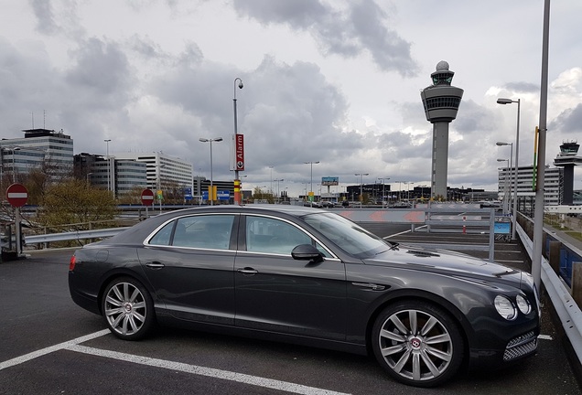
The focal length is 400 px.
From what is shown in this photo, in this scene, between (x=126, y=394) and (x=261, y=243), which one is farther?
(x=261, y=243)

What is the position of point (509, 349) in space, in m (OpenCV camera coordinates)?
(1.78, 1.24, 3.29)

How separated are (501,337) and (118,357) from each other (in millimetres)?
3606

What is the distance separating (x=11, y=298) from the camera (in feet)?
21.9

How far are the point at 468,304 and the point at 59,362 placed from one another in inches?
154

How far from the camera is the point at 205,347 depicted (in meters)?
4.39

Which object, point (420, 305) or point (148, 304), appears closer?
point (420, 305)

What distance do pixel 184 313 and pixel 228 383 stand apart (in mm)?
1106

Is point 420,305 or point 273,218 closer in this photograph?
point 420,305

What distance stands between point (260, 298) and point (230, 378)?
0.78m

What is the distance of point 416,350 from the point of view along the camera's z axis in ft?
11.3

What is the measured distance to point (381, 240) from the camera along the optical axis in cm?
482

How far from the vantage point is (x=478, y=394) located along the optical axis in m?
3.28

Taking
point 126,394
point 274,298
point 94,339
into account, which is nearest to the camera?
point 126,394

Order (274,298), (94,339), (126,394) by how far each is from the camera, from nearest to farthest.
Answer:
1. (126,394)
2. (274,298)
3. (94,339)

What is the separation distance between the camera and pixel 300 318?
386 centimetres

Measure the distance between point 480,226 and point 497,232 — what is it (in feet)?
29.9

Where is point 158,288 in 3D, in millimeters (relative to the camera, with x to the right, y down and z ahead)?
(-1471, 1013, 4477)

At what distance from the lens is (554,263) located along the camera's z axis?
7215mm

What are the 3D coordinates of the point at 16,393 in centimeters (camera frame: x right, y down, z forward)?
(-229, 164, 336)

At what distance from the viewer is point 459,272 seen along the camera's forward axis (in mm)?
3580

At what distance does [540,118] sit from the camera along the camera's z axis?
6.61 metres

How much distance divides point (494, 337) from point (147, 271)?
3.51m
